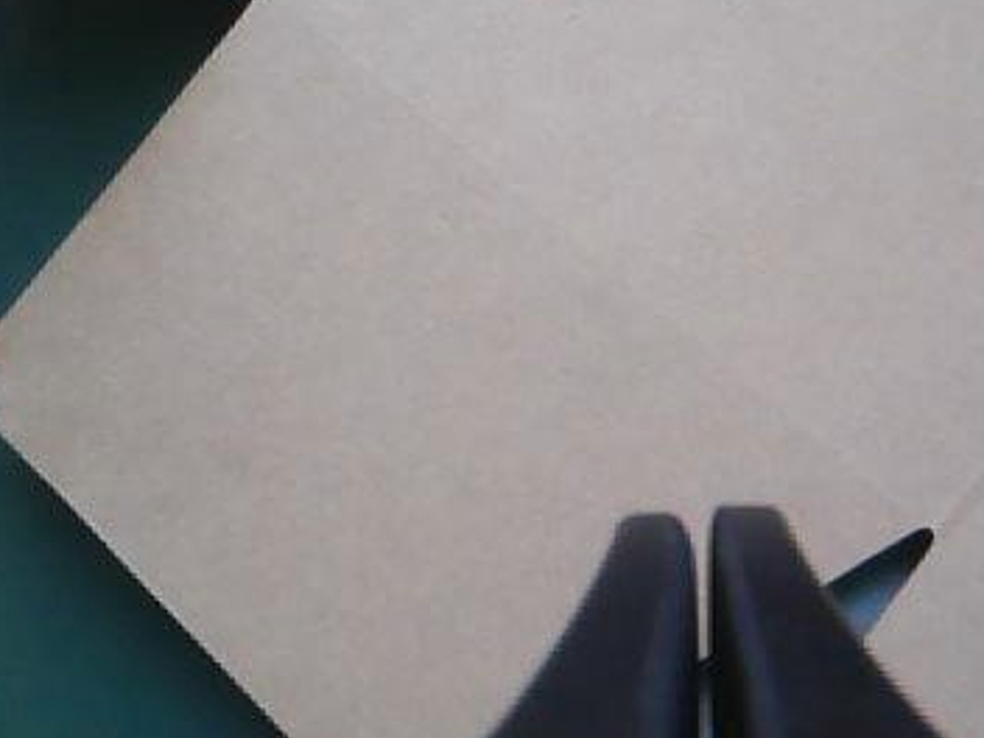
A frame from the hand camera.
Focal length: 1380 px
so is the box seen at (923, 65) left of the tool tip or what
no
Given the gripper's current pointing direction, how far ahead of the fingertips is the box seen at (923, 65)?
0.231 m
